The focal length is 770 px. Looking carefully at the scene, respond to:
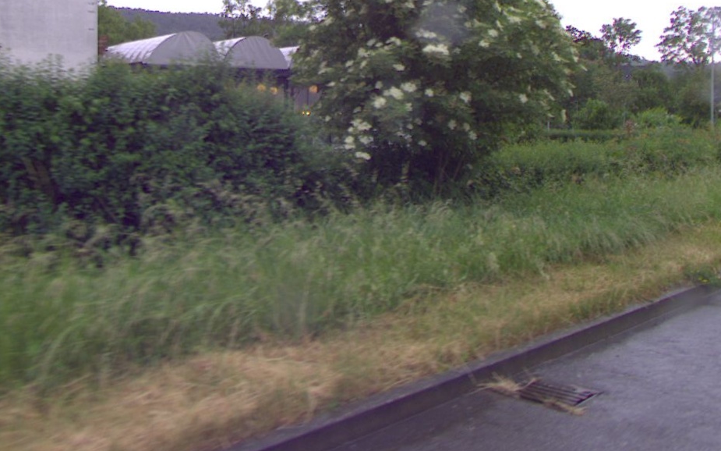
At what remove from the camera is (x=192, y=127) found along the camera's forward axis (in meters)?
7.67

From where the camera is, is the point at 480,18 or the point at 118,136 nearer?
the point at 118,136

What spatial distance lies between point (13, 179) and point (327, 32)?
550 centimetres

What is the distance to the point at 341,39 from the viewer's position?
417 inches

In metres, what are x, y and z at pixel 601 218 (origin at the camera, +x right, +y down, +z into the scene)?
(2.78, -0.12, 9.79)

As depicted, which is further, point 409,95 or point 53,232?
point 409,95

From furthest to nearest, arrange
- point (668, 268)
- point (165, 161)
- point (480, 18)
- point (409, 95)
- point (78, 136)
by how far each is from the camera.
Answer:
point (480, 18) > point (409, 95) > point (668, 268) > point (165, 161) > point (78, 136)

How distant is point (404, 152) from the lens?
10.8 metres

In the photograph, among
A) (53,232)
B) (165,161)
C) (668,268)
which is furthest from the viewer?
(668,268)

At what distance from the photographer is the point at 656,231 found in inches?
394

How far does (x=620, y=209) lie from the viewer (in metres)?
10.1

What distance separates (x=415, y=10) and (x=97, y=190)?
17.6ft

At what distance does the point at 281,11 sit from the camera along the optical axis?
10.8 meters

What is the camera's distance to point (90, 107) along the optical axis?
6697mm

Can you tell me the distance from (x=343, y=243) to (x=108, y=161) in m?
2.33

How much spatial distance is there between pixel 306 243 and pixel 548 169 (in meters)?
7.46

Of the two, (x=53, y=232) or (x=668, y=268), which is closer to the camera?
(x=53, y=232)

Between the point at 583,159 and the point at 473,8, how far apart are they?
183 inches

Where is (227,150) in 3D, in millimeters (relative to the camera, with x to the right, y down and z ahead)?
(-1408, -760, 8105)

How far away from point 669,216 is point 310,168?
4.46 m

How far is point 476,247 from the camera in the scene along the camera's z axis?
7.55 meters

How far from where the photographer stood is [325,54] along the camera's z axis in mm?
11156

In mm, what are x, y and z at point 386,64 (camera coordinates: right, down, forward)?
(308, -1854, 9340)
